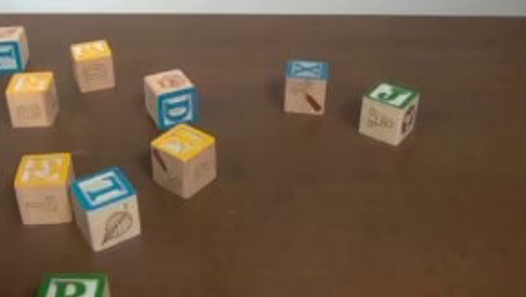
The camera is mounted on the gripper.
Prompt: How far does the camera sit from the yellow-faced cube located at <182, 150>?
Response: Around 368 mm

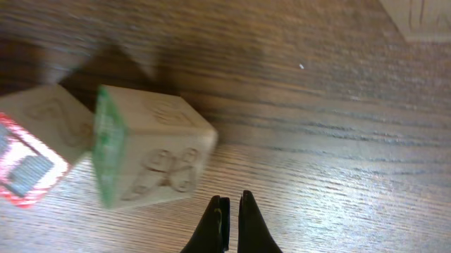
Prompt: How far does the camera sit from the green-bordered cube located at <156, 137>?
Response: Around 66 mm

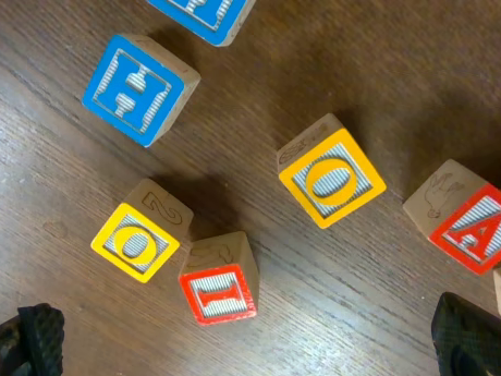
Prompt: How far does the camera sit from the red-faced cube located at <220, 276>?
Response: Around 155 mm

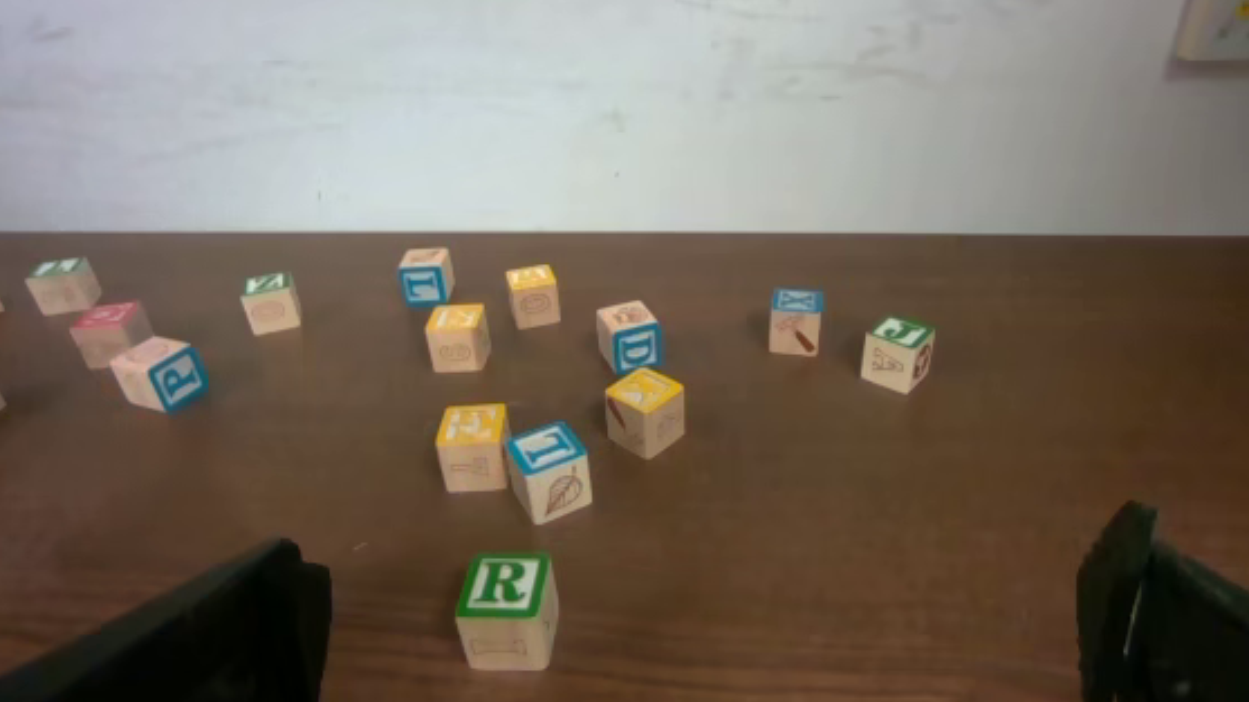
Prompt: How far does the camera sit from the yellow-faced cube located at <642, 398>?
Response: Around 369 mm

